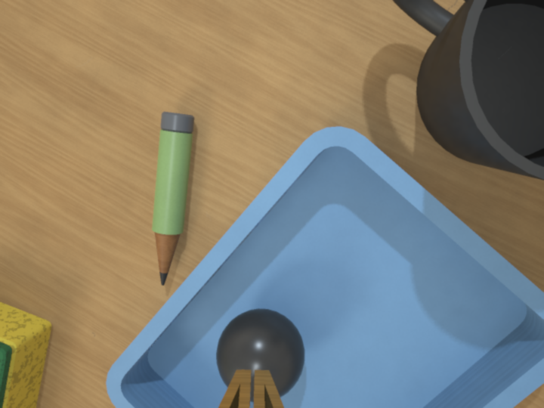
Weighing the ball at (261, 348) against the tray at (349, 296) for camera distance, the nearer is the ball.
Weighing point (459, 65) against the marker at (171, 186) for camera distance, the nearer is point (459, 65).
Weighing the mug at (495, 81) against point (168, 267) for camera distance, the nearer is the mug at (495, 81).
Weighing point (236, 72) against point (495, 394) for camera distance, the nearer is point (495, 394).
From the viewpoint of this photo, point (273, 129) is 214 mm away.
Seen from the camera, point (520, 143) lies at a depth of 190 mm.
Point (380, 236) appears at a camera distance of 209 mm.
